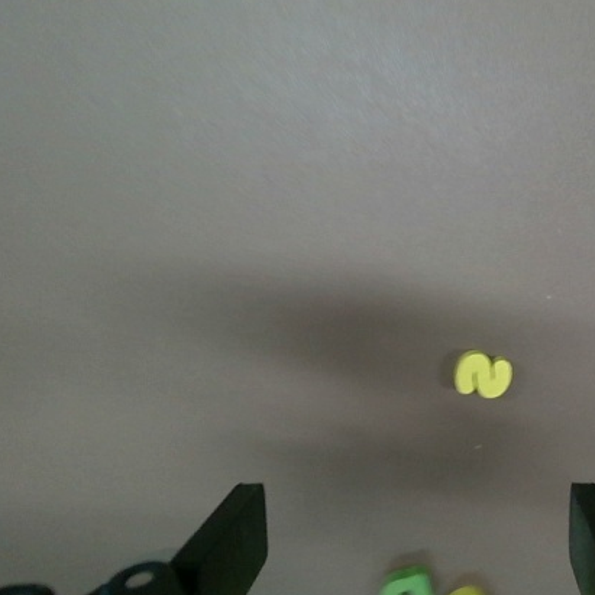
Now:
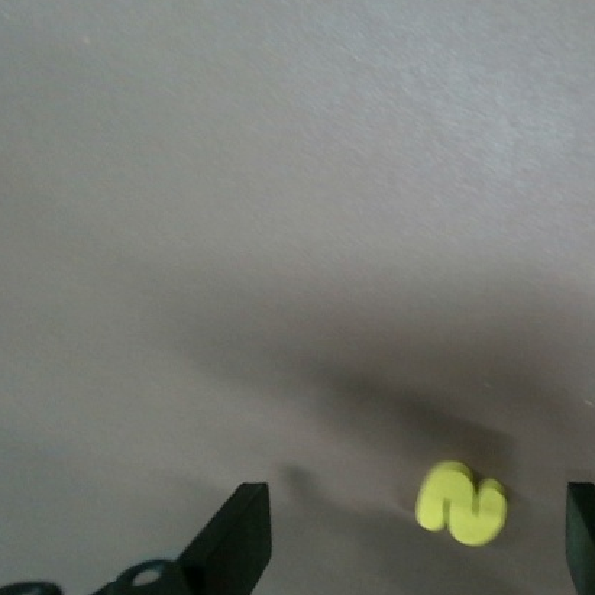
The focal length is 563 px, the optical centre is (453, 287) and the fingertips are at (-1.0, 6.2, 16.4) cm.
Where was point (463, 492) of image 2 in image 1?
[484, 366]
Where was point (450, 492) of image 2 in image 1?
[476, 368]
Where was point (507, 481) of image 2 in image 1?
[510, 358]
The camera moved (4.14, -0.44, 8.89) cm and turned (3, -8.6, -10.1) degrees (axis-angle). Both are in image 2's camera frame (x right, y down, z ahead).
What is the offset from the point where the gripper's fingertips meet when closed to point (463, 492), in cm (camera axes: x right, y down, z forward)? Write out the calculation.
In image 1: (484, 366)
Lens distortion: small
Corrected for the turn = (484, 366) rotated by (-3, 8.6, 10.1) degrees = (553, 410)
Shift in x = 553 - 463 = 90 px
Pixels from centre = 553 - 453 = 100 px
Depth = (focal length * move right - pixels from centre * move ahead) / shift = (563 * 4.14 - 100 * 8.89) / 90 = (2330.82 - 889) / 90 = 1441.82 / 90 = 16.0 cm
Right of the camera = (x - centre x) * depth / focal length = (463 - 453) * 16.0 / 563 = 0.3 cm
Down from the camera = (y - centre y) * depth / focal length = (492 - 287) * 16.0 / 563 = 5.8 cm
From the fingertips = (right, down, depth) - fingertips = (0.3, 5.8, 16.0) - (-1.0, 6.2, 16.4) = (1.3, -0.4, -0.4) cm
Between the fingers? yes
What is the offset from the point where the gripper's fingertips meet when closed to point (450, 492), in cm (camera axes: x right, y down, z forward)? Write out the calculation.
In image 1: (476, 368)
Lens distortion: small
Corrected for the turn = (476, 368) rotated by (-3, 8.6, 10.1) degrees = (544, 410)
Shift in x = 544 - 450 = 94 px
Pixels from centre = 544 - 453 = 91 px
Depth = (focal length * move right - pixels from centre * move ahead) / shift = (563 * 4.14 - 91 * 8.89) / 94 = (2330.82 - 808.99) / 94 = 1521.83 / 94 = 16.2 cm
Right of the camera = (x - centre x) * depth / focal length = (450 - 453) * 16.2 / 563 = -0.1 cm
Down from the camera = (y - centre y) * depth / focal length = (492 - 287) * 16.2 / 563 = 5.9 cm
From the fingertips = (right, down, depth) - fingertips = (-0.1, 5.9, 16.2) - (-1.0, 6.2, 16.4) = (0.9, -0.3, -0.2) cm
Between the fingers? yes
